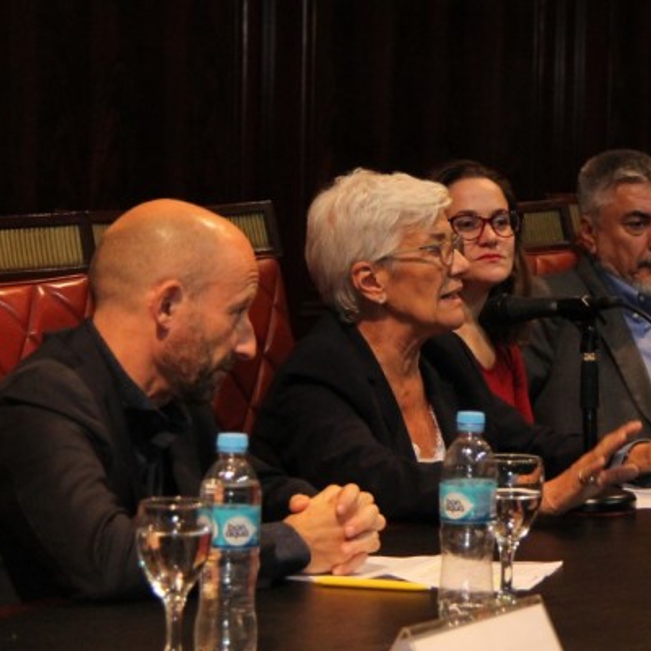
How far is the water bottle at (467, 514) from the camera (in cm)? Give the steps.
Edges: (469, 410), (466, 615)
Physical size parallel to the image plane ≈ 23.7 cm
Size in the image = √((469 − 466)² + (615 − 410)²) = 205 px
Focal length ≈ 2110 px
Distance from the camera = focal length × physical size ÷ size in the image = 2110 × 23.7 ÷ 205 = 243.9 cm
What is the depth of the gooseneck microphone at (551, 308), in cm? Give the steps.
Edges: (484, 306), (620, 306)
Physical size parallel to the image plane ≈ 20.4 cm
Size in the image = 620 − 484 = 136 px
Distance from the camera = focal length × physical size ÷ size in the image = 2110 × 20.4 ÷ 136 = 316.5 cm
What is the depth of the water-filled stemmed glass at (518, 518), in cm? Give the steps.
Edges: (516, 453), (512, 599)
Physical size parallel to the image plane ≈ 17.7 cm
Size in the image = √((516 − 512)² + (599 − 453)²) = 146 px
Distance from the camera = focal length × physical size ÷ size in the image = 2110 × 17.7 ÷ 146 = 255.8 cm
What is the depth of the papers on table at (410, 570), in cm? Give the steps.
Edges: (291, 577), (547, 577)
Physical size parallel to the image plane ≈ 31.6 cm
Size in the image = 547 − 291 = 256 px
Distance from the camera = focal length × physical size ÷ size in the image = 2110 × 31.6 ÷ 256 = 260.5 cm
